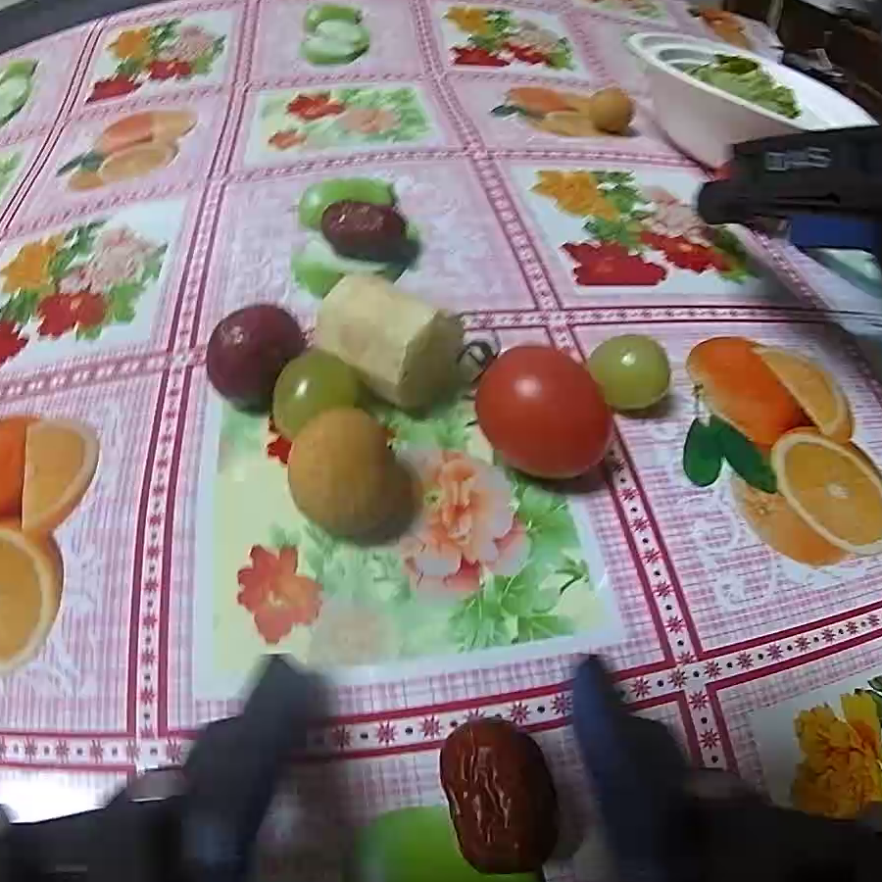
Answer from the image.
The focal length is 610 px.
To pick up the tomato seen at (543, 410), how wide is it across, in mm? Around 30 millimetres, I'd say.
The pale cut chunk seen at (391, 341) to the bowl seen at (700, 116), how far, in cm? Somewhere around 21.6 centimetres.
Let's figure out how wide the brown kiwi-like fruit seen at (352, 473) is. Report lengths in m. Maybe 0.026 metres.
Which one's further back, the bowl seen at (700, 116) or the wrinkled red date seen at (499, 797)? It would be the bowl.
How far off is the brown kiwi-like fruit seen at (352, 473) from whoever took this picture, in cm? Approximately 13.3 centimetres.
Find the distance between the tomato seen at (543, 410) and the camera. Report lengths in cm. Approximately 13.6 centimetres.
